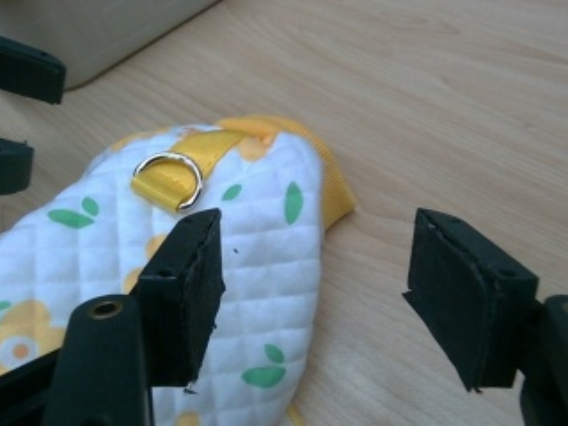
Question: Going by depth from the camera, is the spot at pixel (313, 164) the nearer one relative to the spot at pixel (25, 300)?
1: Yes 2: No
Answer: 2

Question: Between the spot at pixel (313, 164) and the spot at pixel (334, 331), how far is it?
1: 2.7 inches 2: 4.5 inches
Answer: 1

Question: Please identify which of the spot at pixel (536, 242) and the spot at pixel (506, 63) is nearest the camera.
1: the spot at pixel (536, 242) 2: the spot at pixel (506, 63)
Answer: 1

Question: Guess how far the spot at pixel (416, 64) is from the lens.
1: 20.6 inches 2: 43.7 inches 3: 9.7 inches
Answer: 3

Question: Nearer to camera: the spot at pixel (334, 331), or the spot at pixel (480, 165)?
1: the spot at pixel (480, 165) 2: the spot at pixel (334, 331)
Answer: 2

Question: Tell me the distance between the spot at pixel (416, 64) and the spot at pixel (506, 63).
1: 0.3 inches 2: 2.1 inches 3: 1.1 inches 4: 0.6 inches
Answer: 2

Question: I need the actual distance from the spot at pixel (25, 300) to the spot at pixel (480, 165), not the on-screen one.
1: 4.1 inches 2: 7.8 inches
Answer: 2

